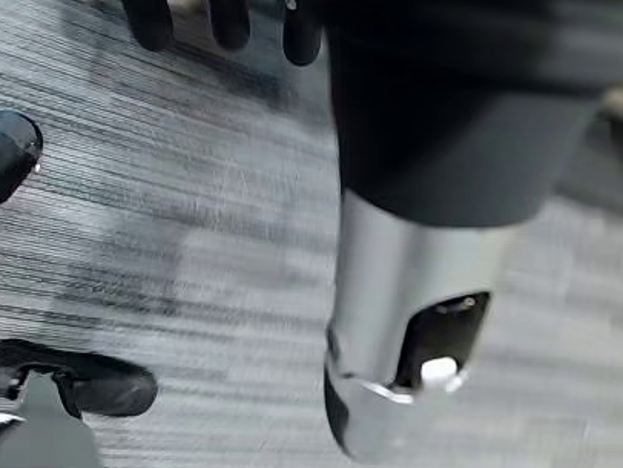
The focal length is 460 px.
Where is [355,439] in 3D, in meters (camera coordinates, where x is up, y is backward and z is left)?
(-0.060, -0.141, -0.013)

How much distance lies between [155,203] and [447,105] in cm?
59.3

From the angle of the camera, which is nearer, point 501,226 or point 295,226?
point 501,226

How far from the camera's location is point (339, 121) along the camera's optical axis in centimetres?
8.6

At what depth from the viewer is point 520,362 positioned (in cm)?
87.9

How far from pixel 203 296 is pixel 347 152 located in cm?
60.2

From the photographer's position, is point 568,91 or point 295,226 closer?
point 568,91

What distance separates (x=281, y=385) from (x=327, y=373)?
614 mm

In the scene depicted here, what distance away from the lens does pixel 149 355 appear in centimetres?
63.8

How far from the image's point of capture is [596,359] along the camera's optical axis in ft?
3.152

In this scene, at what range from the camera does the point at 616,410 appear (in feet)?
3.324

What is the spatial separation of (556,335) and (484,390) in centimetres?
18.1

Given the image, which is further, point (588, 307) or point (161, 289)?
point (588, 307)

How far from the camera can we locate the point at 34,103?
1.805ft

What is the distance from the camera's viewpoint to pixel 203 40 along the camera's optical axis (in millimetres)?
607

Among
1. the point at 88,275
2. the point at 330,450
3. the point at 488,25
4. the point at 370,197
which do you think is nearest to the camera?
the point at 488,25

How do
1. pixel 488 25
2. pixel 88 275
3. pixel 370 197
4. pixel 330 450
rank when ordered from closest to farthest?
1. pixel 488 25
2. pixel 370 197
3. pixel 88 275
4. pixel 330 450

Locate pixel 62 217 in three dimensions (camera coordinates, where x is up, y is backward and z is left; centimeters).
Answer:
(2.2, -57.1, 31.6)

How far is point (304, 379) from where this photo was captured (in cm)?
73.5

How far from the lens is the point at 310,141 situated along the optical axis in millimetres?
689

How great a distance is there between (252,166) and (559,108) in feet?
1.963

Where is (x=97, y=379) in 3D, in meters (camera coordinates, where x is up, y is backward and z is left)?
(-0.178, -0.566, 0.263)

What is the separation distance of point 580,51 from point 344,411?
10.4 cm
